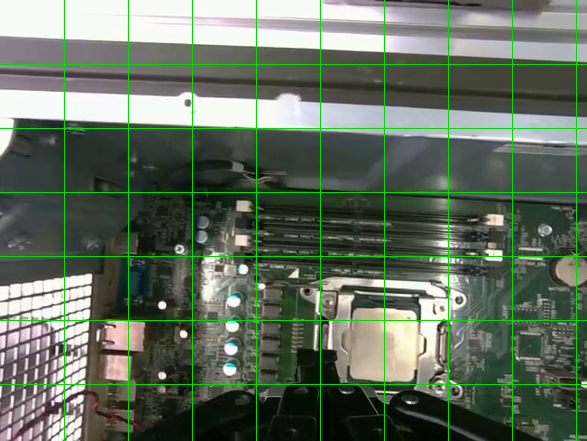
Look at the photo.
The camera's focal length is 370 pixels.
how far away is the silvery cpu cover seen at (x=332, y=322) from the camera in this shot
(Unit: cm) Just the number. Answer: 21.9
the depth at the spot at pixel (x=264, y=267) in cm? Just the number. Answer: 22.8
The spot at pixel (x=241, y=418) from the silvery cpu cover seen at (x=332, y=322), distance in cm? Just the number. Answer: 12.5
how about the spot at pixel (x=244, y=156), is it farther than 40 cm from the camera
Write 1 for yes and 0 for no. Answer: 0
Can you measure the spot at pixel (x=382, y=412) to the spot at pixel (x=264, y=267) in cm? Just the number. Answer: 13.4
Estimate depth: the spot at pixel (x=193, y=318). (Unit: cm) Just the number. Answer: 22.8
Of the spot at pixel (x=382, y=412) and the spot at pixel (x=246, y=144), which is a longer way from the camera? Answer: spot at pixel (x=246, y=144)
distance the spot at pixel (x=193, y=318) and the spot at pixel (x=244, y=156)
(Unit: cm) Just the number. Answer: 11.4
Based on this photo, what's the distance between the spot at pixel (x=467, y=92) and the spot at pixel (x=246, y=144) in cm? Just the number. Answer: 9.2
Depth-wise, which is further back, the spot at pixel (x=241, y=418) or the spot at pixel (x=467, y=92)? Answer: spot at pixel (x=241, y=418)
